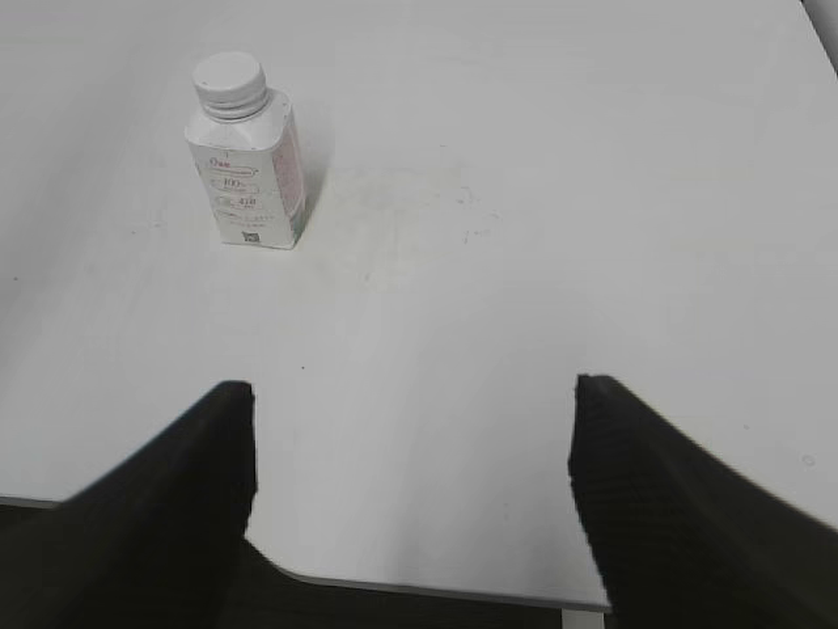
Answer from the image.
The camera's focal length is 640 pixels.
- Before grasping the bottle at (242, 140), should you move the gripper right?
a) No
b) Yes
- a
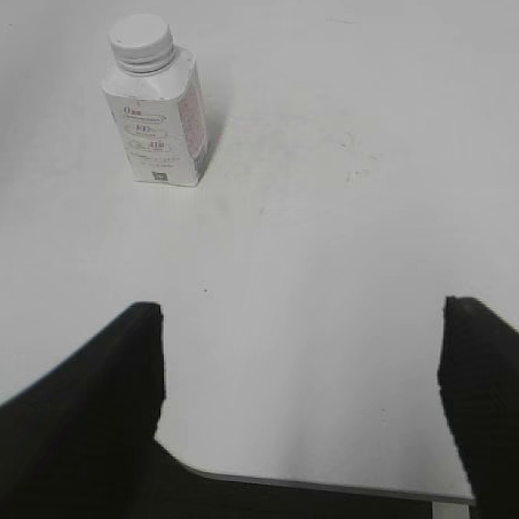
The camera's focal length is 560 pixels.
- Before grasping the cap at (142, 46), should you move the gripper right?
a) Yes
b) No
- b
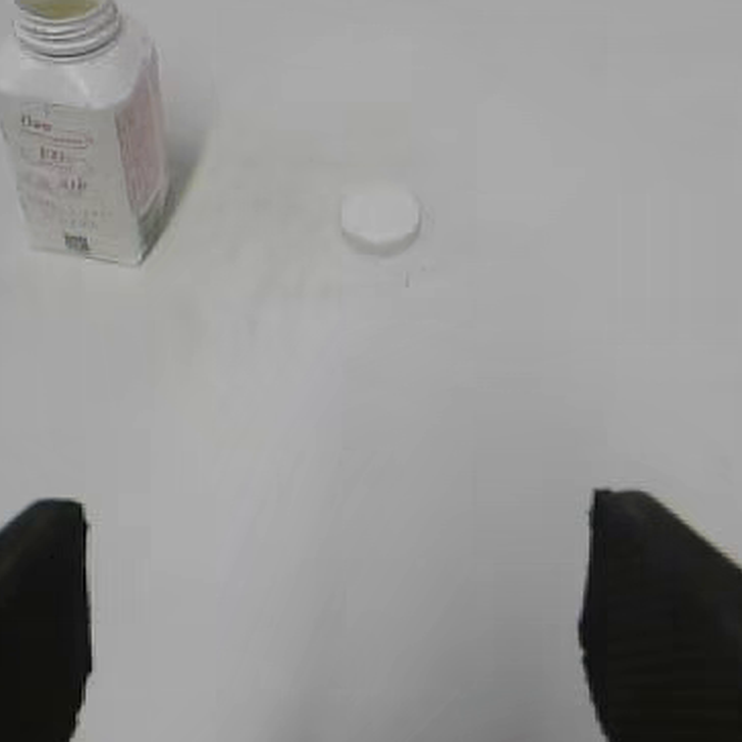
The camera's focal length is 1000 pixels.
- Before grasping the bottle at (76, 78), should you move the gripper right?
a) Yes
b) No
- b
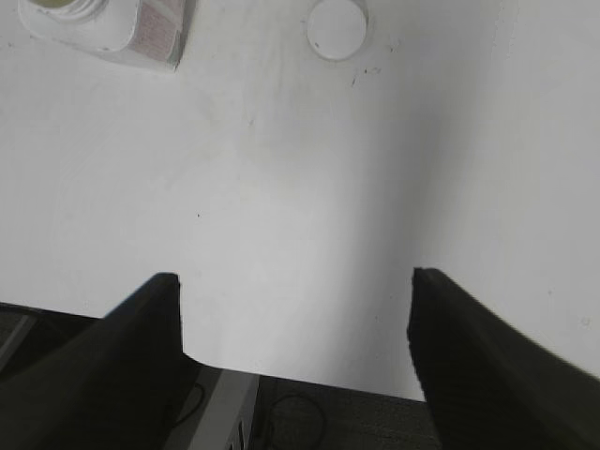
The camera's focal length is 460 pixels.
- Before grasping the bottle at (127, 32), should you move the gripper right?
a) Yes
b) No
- b
